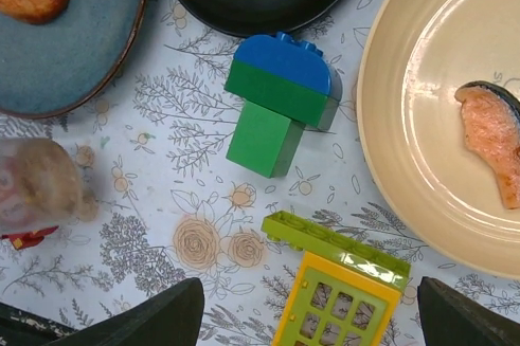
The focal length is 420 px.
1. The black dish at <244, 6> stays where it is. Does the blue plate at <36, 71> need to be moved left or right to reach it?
right
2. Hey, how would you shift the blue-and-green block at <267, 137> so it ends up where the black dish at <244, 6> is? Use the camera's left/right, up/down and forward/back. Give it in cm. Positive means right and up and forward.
[-1.6, 8.4, 0.7]
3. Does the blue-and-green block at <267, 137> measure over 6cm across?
No
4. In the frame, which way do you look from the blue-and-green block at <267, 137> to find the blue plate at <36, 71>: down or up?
up
